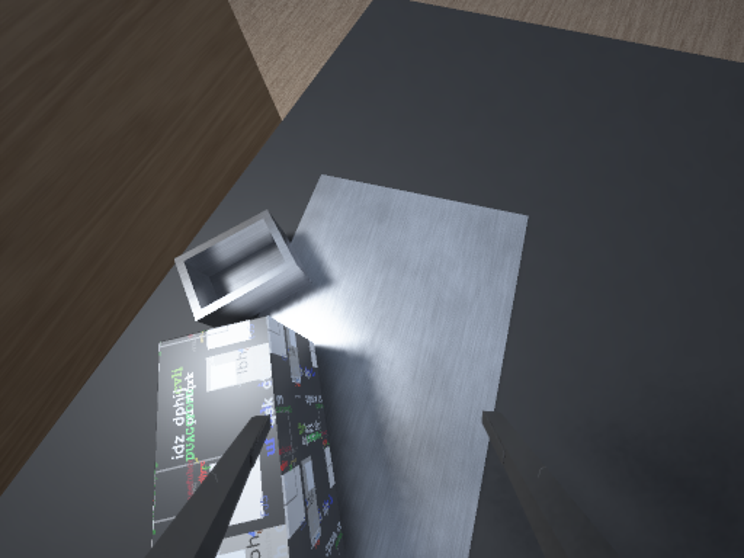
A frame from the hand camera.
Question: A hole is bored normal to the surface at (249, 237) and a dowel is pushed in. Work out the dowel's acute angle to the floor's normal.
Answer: about 90 deg

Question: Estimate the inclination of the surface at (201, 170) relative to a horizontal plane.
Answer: about 90 deg

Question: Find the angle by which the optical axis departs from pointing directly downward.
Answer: about 22 deg

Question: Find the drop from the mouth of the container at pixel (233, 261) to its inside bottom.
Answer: about 0.036 m

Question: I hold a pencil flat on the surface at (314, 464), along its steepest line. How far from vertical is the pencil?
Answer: about 0 deg

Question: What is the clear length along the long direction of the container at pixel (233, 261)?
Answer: about 0.073 m

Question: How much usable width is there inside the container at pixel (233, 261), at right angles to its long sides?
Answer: about 0.048 m

